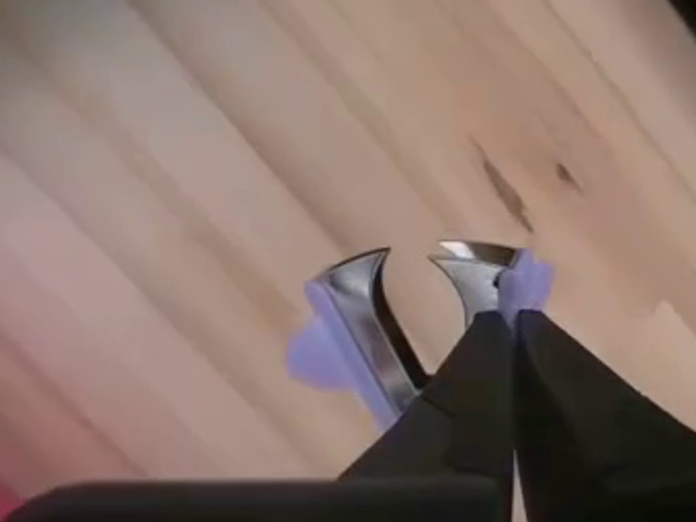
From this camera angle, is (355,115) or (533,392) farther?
(355,115)

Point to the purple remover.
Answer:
[394,316]

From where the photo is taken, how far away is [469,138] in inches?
7.92

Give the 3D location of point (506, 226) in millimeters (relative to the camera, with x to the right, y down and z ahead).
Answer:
(50, -11, 205)

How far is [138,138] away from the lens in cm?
19.6

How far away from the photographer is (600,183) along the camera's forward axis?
0.205 metres

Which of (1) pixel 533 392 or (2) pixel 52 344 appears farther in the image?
(2) pixel 52 344

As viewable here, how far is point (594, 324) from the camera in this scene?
211mm

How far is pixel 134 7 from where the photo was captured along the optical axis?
0.629ft

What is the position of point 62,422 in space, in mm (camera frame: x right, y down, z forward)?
(-80, 46, 205)

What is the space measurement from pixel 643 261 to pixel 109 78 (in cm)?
17.2

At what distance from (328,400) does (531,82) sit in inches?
4.59

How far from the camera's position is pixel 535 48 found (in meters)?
0.199

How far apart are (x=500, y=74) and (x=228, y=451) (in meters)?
0.141

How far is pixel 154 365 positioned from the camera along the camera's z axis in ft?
0.670

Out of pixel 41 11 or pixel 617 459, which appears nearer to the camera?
pixel 617 459

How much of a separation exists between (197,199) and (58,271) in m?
0.043

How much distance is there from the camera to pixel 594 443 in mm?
63
